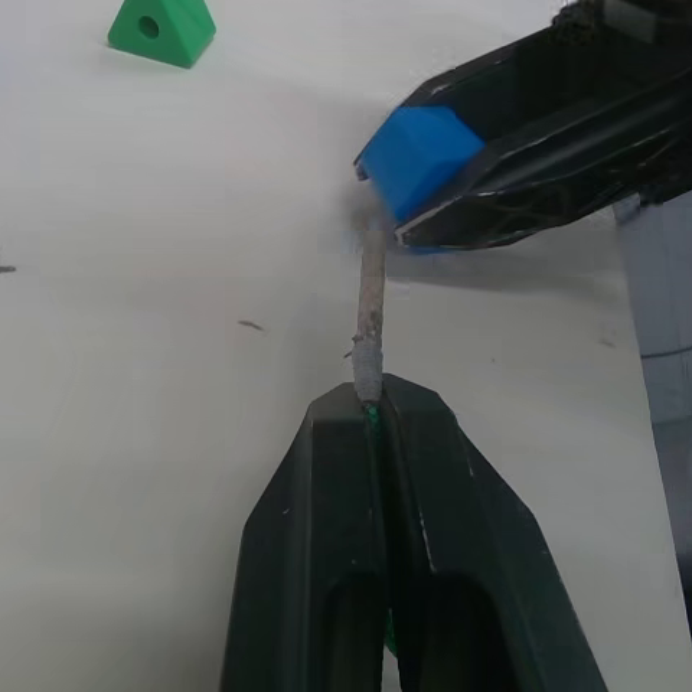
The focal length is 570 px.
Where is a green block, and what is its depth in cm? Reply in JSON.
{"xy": [170, 32], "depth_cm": 19.2}
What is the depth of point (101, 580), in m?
0.100
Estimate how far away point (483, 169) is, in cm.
13.0
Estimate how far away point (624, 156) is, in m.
0.128
